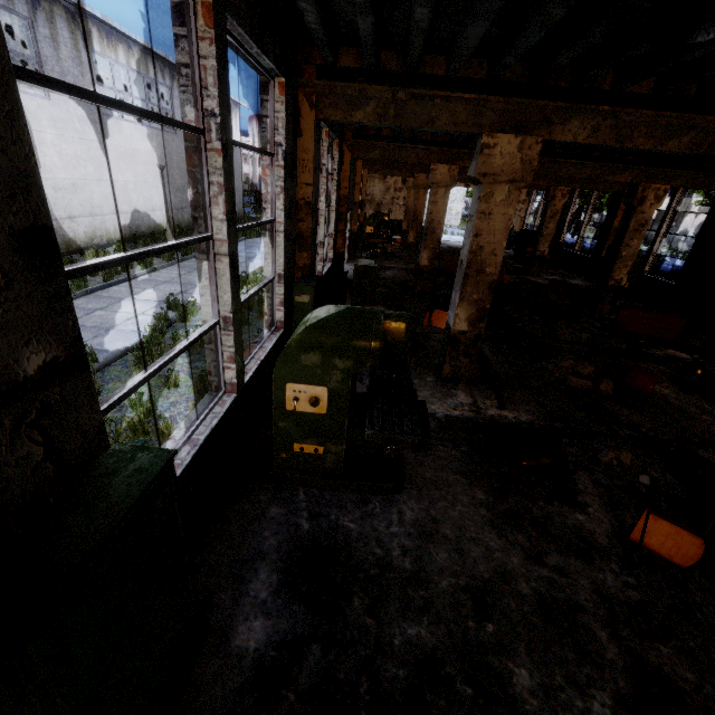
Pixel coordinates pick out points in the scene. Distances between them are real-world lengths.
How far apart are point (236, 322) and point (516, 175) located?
444cm

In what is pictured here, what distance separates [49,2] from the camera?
37.7ft

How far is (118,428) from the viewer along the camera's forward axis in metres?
4.33

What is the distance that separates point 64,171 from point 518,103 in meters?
15.2

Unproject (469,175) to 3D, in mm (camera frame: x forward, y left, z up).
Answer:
(5473, -1719, 2779)

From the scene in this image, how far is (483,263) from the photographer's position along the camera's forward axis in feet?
18.6

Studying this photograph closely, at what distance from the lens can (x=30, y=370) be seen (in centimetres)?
141

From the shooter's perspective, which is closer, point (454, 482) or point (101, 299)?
point (454, 482)

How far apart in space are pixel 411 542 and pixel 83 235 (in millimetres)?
16466

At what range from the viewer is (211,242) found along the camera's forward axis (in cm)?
310

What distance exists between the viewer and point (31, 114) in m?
11.3

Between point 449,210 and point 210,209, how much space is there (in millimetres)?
46281

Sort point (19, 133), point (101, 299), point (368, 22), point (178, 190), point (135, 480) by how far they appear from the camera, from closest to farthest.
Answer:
point (19, 133), point (135, 480), point (368, 22), point (101, 299), point (178, 190)

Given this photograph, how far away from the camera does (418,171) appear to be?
15859 millimetres

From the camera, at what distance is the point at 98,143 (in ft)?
46.1

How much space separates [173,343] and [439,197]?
844 centimetres

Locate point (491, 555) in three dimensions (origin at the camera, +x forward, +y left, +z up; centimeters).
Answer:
(346, -129, -192)

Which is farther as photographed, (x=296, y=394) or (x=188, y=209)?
(x=188, y=209)

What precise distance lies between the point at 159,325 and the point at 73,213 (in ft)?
32.2

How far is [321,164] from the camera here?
25.8ft

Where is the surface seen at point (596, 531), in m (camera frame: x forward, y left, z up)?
(3.83, -2.56, -1.86)

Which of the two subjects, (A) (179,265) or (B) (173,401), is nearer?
(B) (173,401)

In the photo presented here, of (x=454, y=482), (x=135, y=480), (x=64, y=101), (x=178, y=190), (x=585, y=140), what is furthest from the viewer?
(x=178, y=190)
